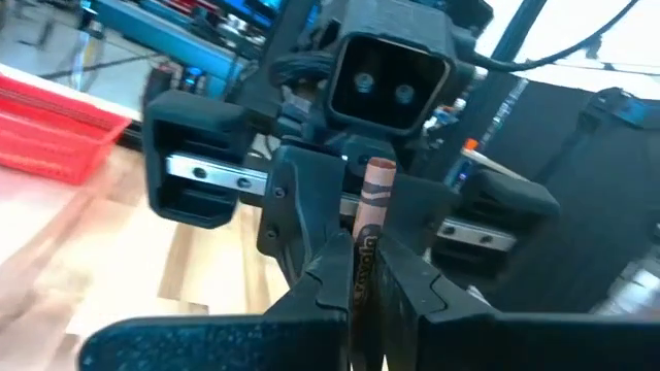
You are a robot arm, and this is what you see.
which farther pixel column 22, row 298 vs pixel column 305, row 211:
pixel column 22, row 298
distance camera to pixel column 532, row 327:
1.4 inches
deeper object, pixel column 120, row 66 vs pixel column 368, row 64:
pixel column 120, row 66
